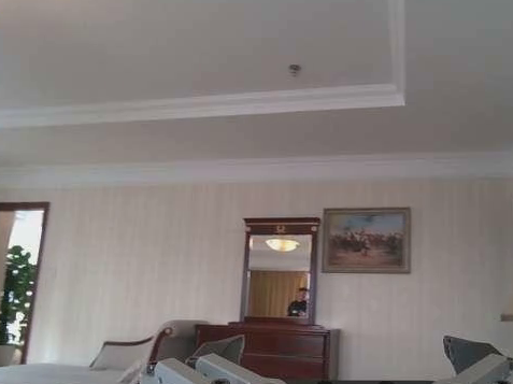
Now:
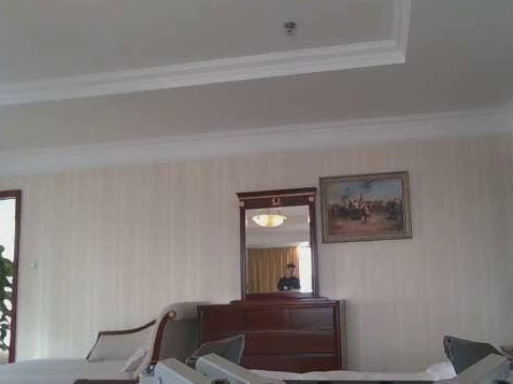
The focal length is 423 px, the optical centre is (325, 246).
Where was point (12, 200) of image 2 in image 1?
[41, 211]
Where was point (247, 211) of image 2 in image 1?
[253, 236]
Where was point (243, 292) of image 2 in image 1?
[242, 314]
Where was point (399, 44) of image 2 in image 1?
[399, 88]
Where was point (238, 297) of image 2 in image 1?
[236, 319]
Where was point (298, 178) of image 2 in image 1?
[304, 207]
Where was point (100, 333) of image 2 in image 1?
[105, 343]
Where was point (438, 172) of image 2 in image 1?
[440, 210]
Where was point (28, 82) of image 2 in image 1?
[60, 107]
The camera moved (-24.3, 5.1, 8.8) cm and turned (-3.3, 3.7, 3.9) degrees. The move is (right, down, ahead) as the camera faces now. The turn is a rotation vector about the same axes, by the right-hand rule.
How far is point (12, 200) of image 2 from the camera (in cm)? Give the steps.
Match in image 1: (41, 211)
Lens distortion: small
Without the rotation = (41, 211) rotated by (3.3, -3.7, -3.9) degrees = (-5, 206)
Disparity in x = -5 - 12 = -17 px
Pixels from centre = -5 - 325 = -330 px
Depth = (focal length · move right - pixels from centre · move ahead) / disparity = (423 · (-24.3) - (-330) · 8.8) / (-17) = (-10278.9 - (-2904)) / (-17) = -7374.9 / (-17) = 433.8 cm
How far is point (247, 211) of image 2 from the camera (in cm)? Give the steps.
Match in image 1: (253, 236)
Lens distortion: small
Without the rotation = (253, 236) rotated by (3.3, -3.7, -3.9) degrees = (223, 217)
Disparity in x = 223 - 247 = -24 px
Pixels from centre = 223 - 325 = -102 px
Depth = (focal length · move right - pixels from centre · move ahead) / disparity = (423 · (-24.3) - (-102) · 8.8) / (-24) = (-10278.9 - (-897.6)) / (-24) = -9381.3 / (-24) = 390.9 cm
